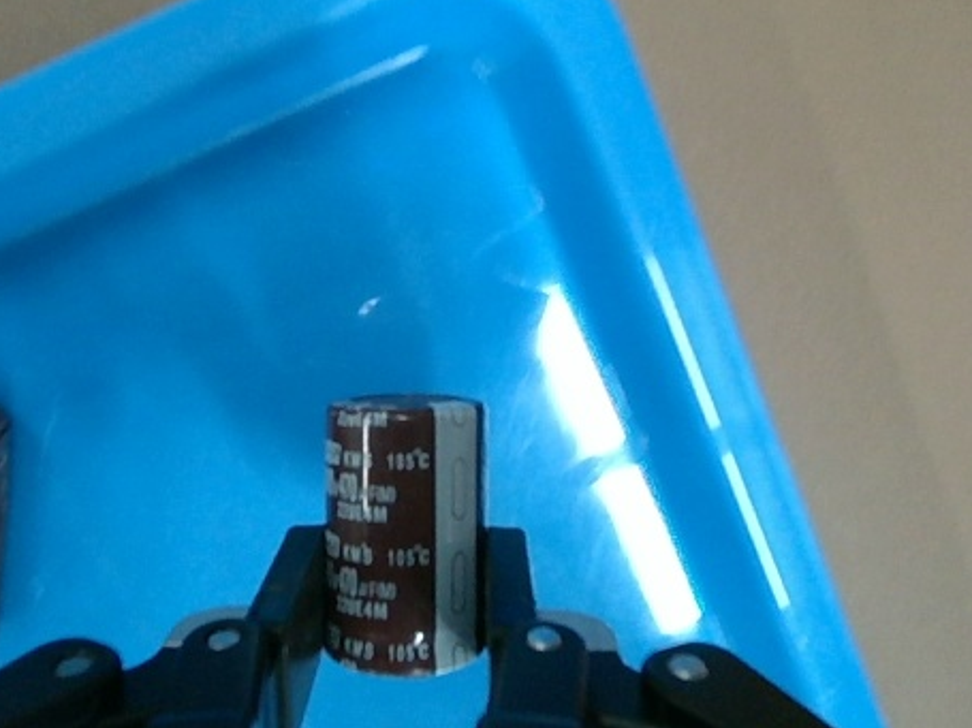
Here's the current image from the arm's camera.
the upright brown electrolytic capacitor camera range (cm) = 14.2
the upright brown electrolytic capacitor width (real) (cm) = 2.8
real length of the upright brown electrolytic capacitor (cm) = 4.7
